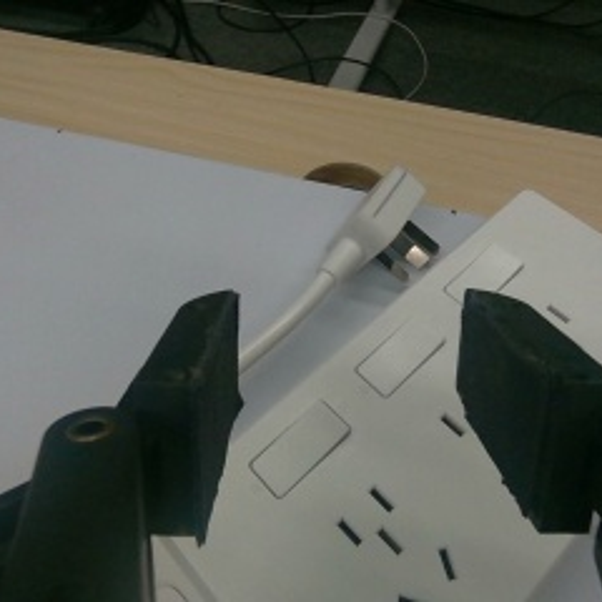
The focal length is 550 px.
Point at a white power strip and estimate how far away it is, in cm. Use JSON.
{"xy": [367, 512], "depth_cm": 14.8}
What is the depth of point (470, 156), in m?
0.290
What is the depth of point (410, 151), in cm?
29.3
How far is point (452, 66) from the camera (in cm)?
135.1
